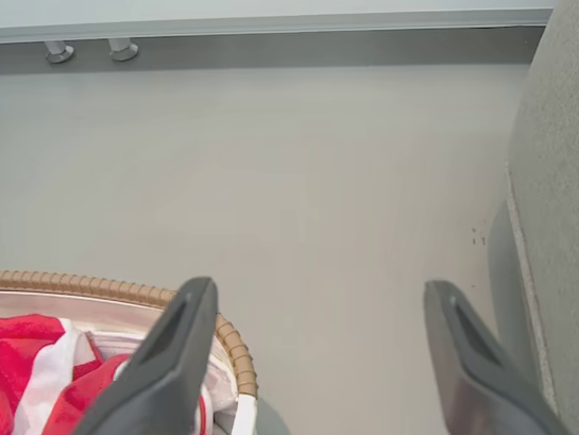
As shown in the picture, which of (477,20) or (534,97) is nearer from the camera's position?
(534,97)

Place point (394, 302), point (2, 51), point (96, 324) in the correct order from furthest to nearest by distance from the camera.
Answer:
point (2, 51), point (394, 302), point (96, 324)

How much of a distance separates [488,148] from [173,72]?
0.43 meters

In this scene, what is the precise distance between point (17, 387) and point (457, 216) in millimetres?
421

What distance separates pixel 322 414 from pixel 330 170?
11.19 inches

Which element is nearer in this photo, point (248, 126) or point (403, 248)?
point (403, 248)

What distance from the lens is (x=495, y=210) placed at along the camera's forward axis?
537 millimetres

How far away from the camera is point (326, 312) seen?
480 mm

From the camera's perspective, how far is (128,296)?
0.32m

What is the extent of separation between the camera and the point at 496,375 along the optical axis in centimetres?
7.8

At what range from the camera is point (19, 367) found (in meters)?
0.31

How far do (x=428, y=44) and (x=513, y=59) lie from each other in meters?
0.11

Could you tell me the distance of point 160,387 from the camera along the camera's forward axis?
8.2cm

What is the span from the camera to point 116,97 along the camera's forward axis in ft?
2.44

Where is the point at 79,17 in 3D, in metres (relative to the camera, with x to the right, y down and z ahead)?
(-0.265, -0.251, 0.705)

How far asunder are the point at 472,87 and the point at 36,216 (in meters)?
0.54

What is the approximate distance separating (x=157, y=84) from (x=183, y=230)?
273mm

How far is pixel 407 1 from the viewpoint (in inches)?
24.98

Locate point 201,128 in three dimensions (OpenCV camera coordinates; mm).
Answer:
(-109, -110, 678)

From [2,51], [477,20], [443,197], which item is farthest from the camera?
[2,51]

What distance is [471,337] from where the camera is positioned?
0.09 metres

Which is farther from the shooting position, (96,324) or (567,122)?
(96,324)

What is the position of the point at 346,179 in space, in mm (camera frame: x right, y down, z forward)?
(64, -42, 590)
